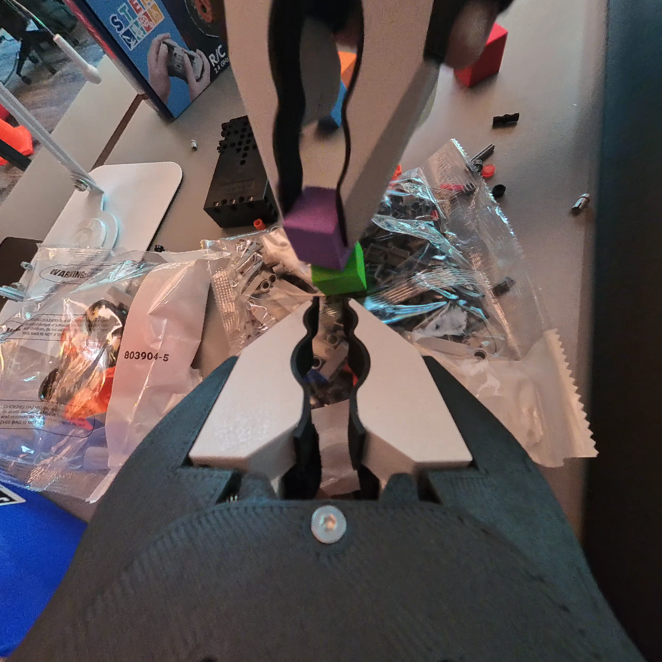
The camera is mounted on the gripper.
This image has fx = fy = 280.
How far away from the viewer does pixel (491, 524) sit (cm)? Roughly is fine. 5 cm
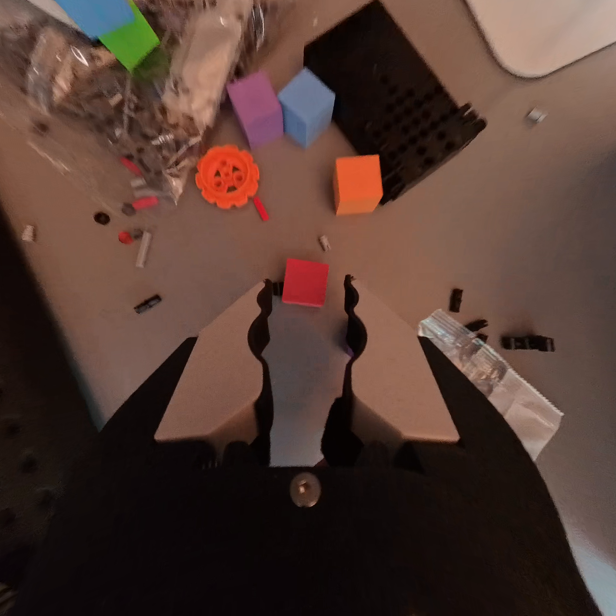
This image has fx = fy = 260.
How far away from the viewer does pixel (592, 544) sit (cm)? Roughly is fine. 18 cm
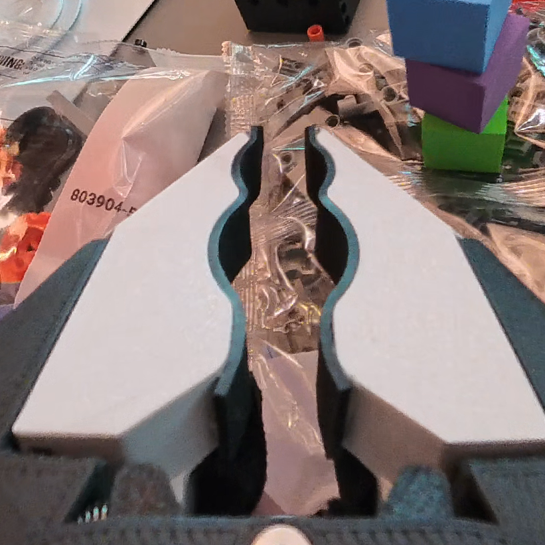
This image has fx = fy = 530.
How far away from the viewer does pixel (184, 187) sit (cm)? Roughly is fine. 11 cm
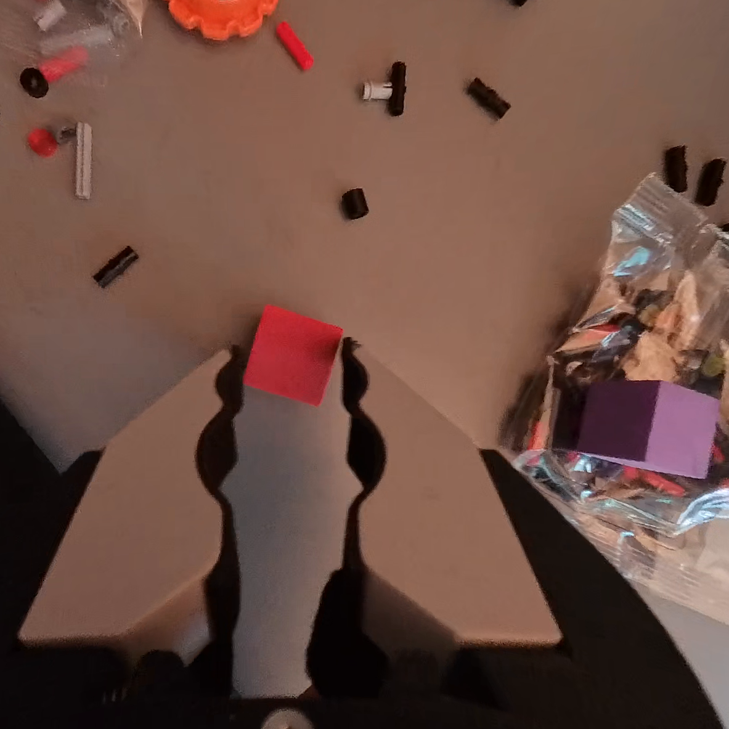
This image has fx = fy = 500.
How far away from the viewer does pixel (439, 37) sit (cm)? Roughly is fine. 19 cm
